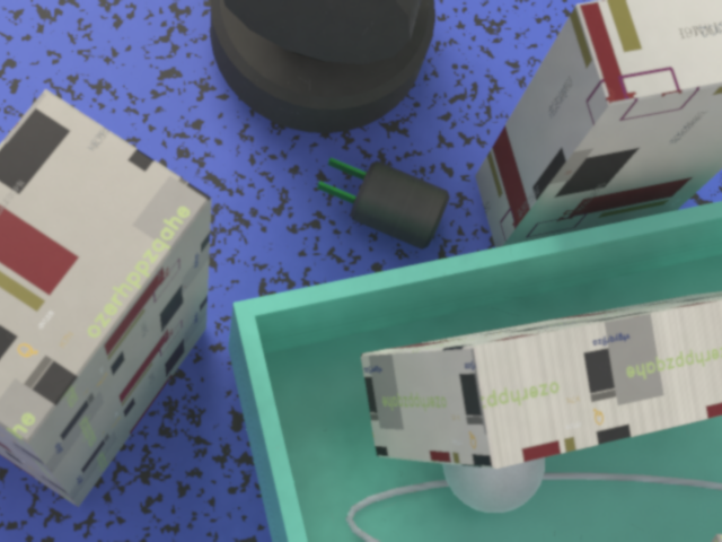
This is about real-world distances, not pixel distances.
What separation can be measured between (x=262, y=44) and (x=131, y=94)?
0.069 metres

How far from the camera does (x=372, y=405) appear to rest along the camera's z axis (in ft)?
1.576

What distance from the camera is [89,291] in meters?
0.377

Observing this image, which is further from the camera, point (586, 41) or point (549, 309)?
point (549, 309)

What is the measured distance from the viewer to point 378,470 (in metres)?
0.538

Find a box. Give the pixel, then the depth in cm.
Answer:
(644, 108), 43.3 cm

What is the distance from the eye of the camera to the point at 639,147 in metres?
0.475

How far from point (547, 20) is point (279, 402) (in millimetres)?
235

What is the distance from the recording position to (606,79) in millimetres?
423

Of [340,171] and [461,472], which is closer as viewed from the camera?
[461,472]

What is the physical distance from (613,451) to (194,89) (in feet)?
0.834

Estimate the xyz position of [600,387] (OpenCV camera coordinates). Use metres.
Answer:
(0.082, 0.040, 0.424)

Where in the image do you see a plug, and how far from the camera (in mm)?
(394, 202), 549 mm

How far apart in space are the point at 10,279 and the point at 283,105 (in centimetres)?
21.1

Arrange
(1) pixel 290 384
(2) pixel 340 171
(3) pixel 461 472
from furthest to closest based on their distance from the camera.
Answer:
(2) pixel 340 171 → (1) pixel 290 384 → (3) pixel 461 472

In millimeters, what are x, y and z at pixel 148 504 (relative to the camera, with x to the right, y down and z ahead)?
(-90, 98, 524)

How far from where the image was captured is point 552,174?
0.487 metres

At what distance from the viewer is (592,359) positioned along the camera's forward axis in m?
0.424

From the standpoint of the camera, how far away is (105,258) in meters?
0.380
